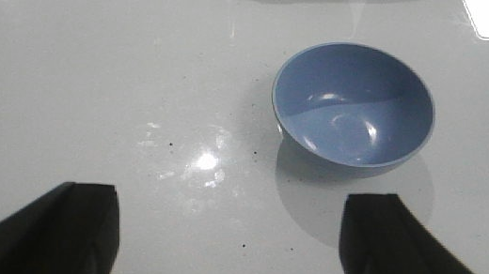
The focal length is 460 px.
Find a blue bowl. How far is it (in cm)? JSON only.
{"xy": [351, 104], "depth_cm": 45.0}
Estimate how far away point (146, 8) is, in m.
0.542
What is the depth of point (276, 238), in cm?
37.2
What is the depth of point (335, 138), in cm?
43.1
